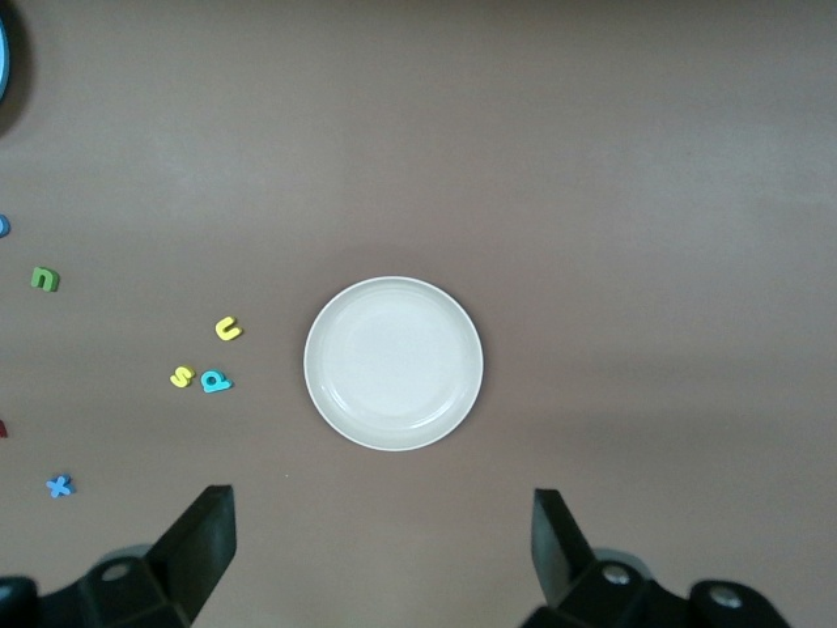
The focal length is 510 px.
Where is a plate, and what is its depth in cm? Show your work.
Position in the image: (394, 349)
Opposite edges: (305, 355), (481, 372)
Apparent size = sqrt((481 - 305)^2 + (372 - 355)^2) = 177 px
True size ≈ 19.6 cm
Depth = focal length * true size / apparent size = 510 * 19.6 / 177 = 56.5 cm
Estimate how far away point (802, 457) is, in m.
0.582
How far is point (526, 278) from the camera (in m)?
0.565
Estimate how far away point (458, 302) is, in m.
0.570
